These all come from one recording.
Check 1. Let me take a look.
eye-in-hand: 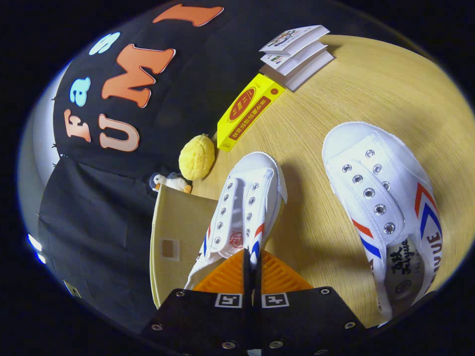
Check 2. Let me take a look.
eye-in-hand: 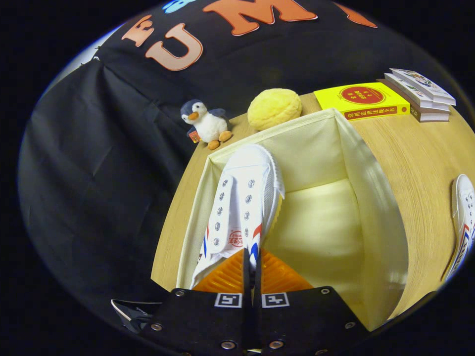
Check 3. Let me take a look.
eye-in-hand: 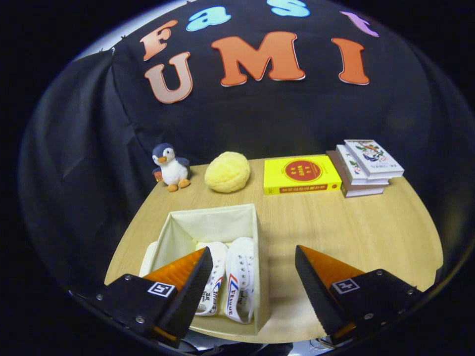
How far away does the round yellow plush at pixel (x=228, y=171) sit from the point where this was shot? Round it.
Roughly 54 cm.
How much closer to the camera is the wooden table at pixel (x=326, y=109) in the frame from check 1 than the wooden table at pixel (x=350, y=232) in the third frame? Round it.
12 cm.
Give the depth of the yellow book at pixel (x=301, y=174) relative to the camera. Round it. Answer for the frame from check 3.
Roughly 53 cm.
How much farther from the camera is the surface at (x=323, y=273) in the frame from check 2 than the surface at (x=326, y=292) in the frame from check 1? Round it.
13 cm.
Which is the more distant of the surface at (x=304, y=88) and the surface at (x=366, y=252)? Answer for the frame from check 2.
The surface at (x=304, y=88).
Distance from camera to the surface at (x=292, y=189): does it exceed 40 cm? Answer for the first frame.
No.
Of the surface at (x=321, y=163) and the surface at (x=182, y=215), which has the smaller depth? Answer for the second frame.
The surface at (x=321, y=163).
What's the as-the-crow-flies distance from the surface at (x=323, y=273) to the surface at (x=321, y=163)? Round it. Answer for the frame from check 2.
Roughly 20 cm.
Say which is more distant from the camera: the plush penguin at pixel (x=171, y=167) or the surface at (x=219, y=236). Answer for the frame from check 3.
The plush penguin at pixel (x=171, y=167).
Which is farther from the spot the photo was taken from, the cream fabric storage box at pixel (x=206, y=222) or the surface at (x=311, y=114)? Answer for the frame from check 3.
The surface at (x=311, y=114).
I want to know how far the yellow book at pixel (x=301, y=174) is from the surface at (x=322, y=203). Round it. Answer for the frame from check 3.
Roughly 14 cm.
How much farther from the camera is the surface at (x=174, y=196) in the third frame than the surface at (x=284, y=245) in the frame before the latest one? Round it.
42 cm.
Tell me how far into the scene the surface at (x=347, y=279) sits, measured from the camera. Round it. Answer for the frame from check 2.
Roughly 15 cm.
